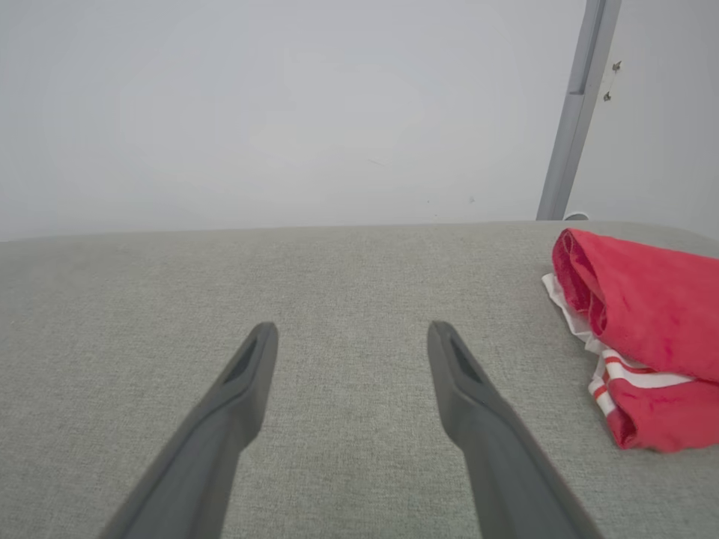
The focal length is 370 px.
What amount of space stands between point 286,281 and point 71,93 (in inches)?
19.03

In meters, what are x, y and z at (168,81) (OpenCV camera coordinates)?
(-0.268, -0.264, 0.499)

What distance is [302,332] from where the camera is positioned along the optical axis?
0.885 ft

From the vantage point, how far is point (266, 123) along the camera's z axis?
1.742 ft

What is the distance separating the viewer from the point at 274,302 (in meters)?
0.301

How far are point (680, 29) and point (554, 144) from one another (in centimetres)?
21.9

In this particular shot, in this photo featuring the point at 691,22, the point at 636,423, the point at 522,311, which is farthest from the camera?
the point at 691,22

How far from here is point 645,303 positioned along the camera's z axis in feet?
0.759

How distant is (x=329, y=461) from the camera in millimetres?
195

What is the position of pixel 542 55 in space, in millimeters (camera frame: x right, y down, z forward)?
(236, -275, 475)

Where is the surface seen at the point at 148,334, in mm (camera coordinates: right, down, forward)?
(-164, 50, 278)

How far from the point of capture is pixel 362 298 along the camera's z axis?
11.79 inches

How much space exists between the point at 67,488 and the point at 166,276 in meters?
0.195

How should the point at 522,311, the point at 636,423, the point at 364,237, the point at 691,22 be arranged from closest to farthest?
the point at 636,423 < the point at 522,311 < the point at 364,237 < the point at 691,22

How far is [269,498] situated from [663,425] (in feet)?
0.669

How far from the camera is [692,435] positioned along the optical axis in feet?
0.619

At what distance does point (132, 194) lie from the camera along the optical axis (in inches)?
23.59

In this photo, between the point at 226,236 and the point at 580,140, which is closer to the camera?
the point at 226,236

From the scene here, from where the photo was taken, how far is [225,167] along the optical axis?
56.9 cm

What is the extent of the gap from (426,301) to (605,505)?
16.1 centimetres

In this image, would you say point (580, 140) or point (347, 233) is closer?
point (347, 233)

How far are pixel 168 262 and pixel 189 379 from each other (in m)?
0.173
